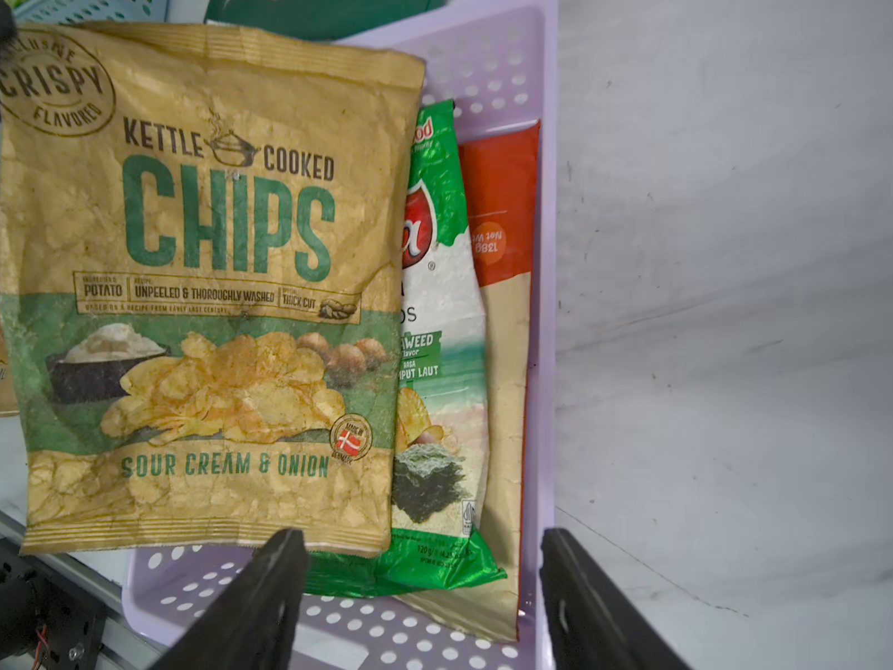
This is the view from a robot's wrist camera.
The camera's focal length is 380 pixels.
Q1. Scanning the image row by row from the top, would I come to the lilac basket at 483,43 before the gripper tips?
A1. yes

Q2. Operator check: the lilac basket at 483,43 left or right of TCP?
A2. right

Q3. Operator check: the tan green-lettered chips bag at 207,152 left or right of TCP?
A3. left

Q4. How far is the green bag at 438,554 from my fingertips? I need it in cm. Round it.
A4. 13 cm

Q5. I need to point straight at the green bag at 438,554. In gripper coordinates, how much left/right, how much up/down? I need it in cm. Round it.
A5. 1 cm to the right, then 11 cm down

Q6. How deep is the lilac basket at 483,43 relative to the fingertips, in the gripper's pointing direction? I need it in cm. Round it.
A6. 20 cm

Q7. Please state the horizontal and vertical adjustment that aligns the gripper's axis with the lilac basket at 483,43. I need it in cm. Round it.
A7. 3 cm to the right, then 13 cm up

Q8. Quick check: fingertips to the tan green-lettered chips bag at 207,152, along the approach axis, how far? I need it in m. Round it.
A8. 0.15 m

